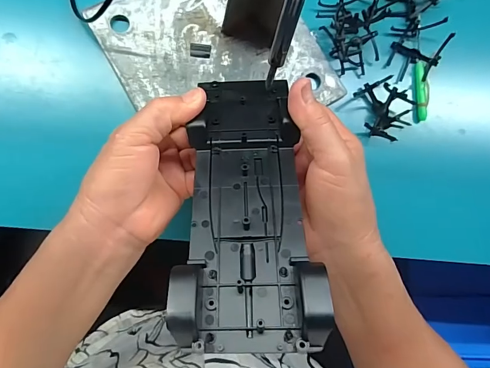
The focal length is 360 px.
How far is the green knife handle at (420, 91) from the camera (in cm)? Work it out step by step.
Opposite edges: (419, 61), (423, 121)
Actual span ≈ 6.4 cm
Span in pixels = √((423 - 419)² + (121 - 61)²) = 60 px
Distance = focal length × actual span / span in pixels = 360 × 6.4 / 60 = 38.4 cm
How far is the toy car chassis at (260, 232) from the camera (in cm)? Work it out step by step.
Opposite edges: (250, 81), (250, 352)
Actual span ≈ 17.1 cm
Span in pixels = 352 - 81 = 271 px
Distance = focal length × actual span / span in pixels = 360 × 17.1 / 271 = 22.7 cm
